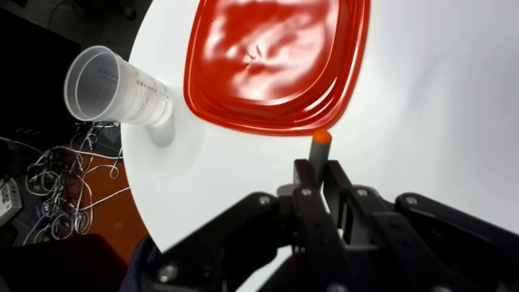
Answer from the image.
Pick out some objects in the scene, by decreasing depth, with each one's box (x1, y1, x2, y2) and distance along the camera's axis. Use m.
- white cable: [42, 198, 58, 217]; 1.597 m
- white cable: [76, 211, 92, 234]; 1.498 m
- clear plastic cup: [64, 46, 174, 126]; 0.405 m
- red plastic plate: [184, 0, 369, 135]; 0.366 m

